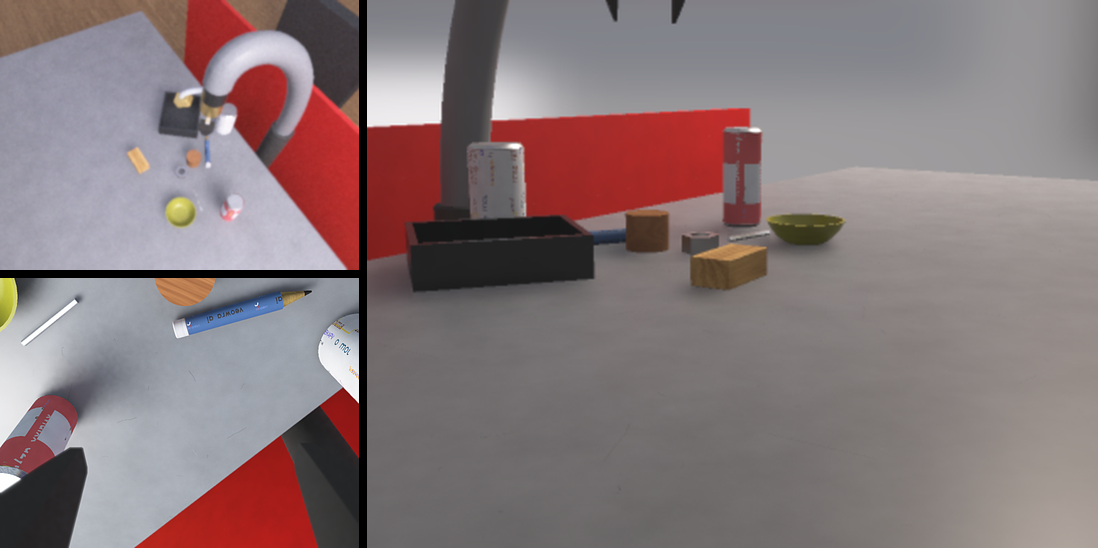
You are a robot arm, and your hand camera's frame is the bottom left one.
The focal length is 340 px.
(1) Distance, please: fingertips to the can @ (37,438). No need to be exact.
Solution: about 25 centimetres
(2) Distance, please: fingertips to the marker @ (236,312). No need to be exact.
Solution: about 25 centimetres
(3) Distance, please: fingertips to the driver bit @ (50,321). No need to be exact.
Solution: about 29 centimetres
